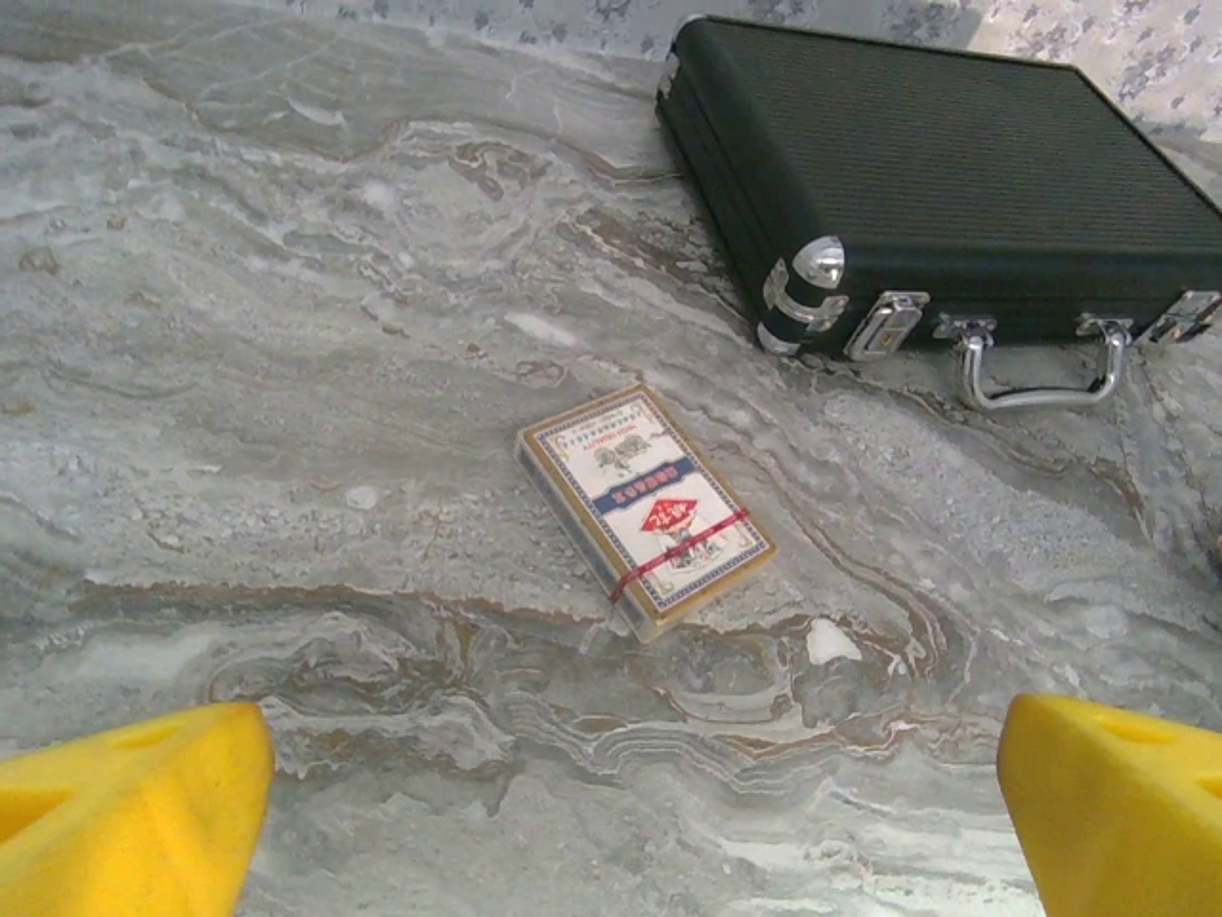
The small box is at a depth of 0.272 m.
The longest measurement of the small box is around 0.089 m.
